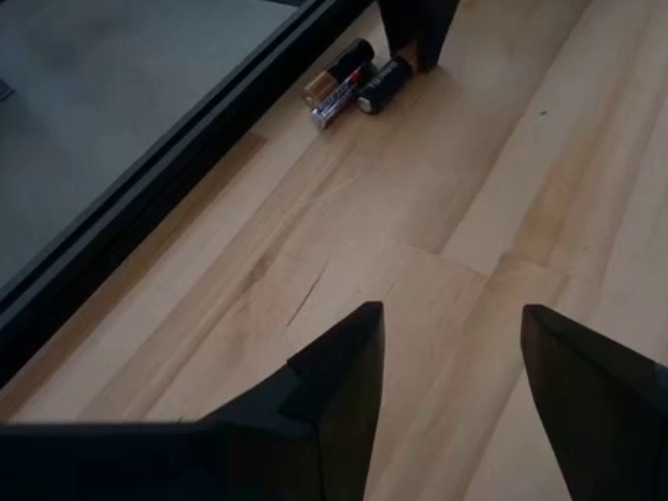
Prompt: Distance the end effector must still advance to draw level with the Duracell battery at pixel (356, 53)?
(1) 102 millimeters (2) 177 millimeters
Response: 2

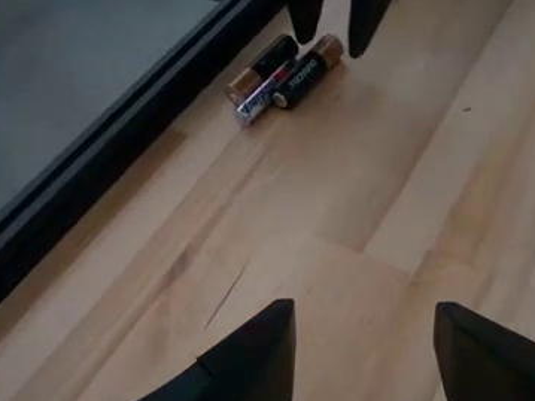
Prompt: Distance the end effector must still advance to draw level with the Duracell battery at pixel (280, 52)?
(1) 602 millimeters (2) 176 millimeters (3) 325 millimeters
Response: 2

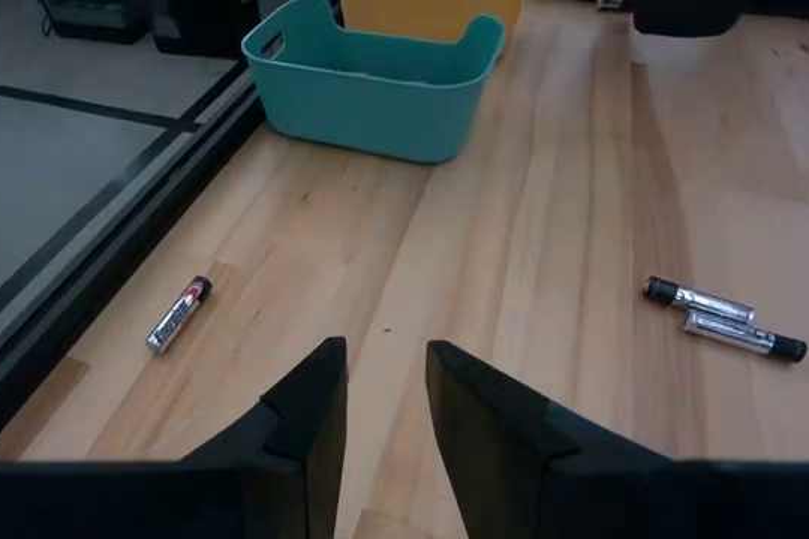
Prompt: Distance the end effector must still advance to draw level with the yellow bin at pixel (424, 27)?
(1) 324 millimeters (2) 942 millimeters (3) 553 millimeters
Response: 1

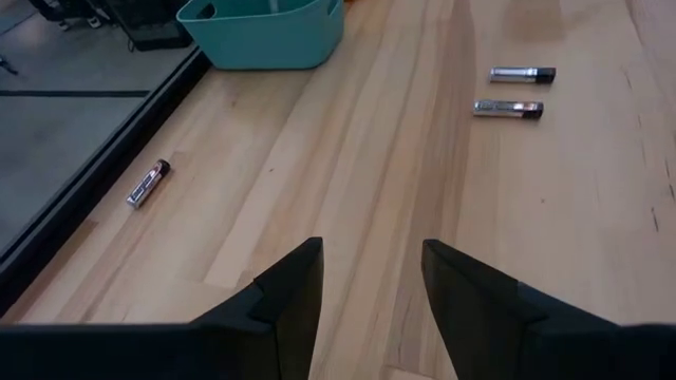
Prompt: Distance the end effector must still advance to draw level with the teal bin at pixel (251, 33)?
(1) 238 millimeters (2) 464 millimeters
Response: 1

